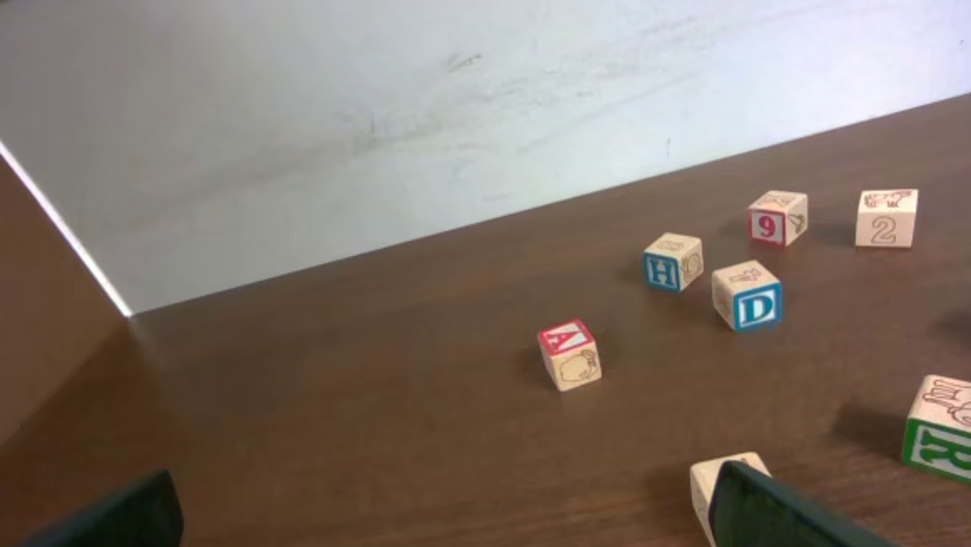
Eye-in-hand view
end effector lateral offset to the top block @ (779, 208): 0.245 m to the right
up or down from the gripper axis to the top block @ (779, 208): down
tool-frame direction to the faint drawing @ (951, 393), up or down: down
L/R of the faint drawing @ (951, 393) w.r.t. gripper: right
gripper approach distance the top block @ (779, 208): 0.321 m
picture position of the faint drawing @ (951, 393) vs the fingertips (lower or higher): higher
